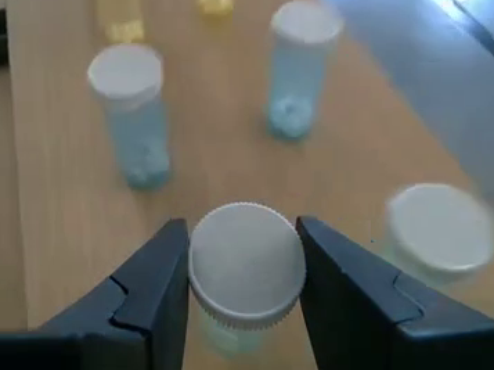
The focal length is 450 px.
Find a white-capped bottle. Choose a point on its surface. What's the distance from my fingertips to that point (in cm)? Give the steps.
Where the fingertips would meet: at (246, 235), depth ≈ 10.9 cm
White-capped bottle: at (245, 266), depth ≈ 9.5 cm
Ahead = object depth - fingertip depth = 9.5 - 10.9 = -1.4 cm
Right of the fingertips ≈ -0.1 cm
Down from the fingertips ≈ 0.4 cm
Total distance = √(ahead² + right² + down²) = √((-1.4)² + (-0.1)² + 0.4²) = 1.5 cm
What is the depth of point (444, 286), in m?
0.116
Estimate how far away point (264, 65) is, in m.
0.244
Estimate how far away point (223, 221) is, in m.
0.101
